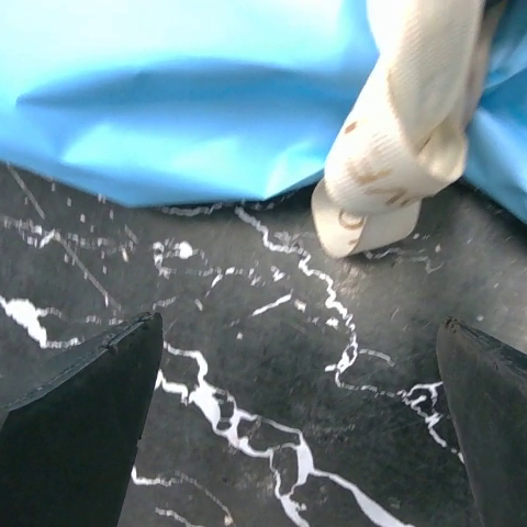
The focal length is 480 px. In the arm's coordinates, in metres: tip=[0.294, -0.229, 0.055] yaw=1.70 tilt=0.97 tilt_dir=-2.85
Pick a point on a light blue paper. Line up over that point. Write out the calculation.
Light blue paper: at (169, 103)
Where the gripper would land: (321, 320)
Gap right in the image ≈ -0.031 m
Gap up in the image ≈ 0.064 m
Image right, in the arm's axes = (cos(yaw), sin(yaw)) = (cos(1.70), sin(1.70)) = (-0.129, 0.992)
Image up, in the arm's axes = (-sin(yaw), cos(yaw)) = (-0.992, -0.129)
Move = gap right × image right + gap up × image up = -0.031 × (-0.129, 0.992) + 0.064 × (-0.992, -0.129) = (-0.059, -0.039) m
Target = tip + move = (0.294, -0.229) + (-0.059, -0.039) = (0.235, -0.268) m
Distance to move = √((-0.059)² + (-0.039)²) = 0.071 m
Lined up already (within 0.02 m)? 0.071 ≥ 0.02, so no
